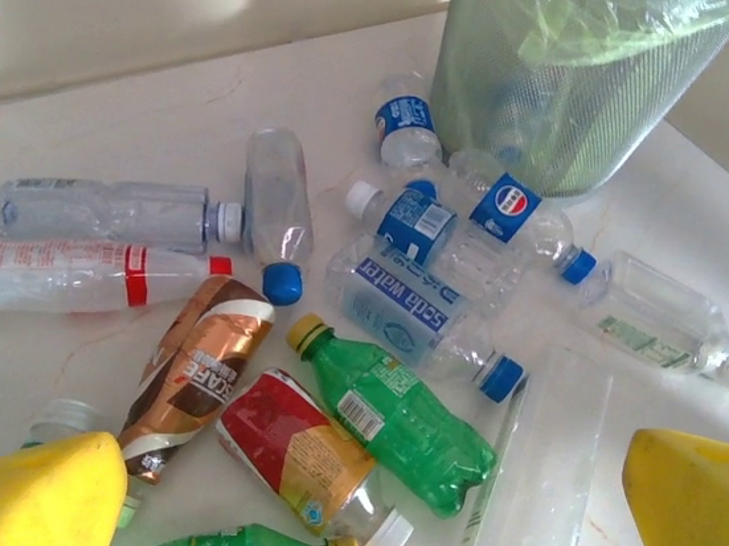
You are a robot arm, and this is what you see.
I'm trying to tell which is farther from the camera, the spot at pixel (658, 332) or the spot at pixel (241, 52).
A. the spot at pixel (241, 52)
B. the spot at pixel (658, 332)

A. the spot at pixel (241, 52)

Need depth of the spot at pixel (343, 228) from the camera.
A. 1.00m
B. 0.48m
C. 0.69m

B. 0.48m

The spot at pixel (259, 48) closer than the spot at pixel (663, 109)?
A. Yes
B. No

B. No

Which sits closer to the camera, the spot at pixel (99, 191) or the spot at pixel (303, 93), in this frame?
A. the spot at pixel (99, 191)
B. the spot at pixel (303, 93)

A. the spot at pixel (99, 191)

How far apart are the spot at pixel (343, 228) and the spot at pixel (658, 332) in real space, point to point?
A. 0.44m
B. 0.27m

B. 0.27m

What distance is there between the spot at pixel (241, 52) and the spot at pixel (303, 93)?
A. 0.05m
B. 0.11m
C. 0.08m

B. 0.11m

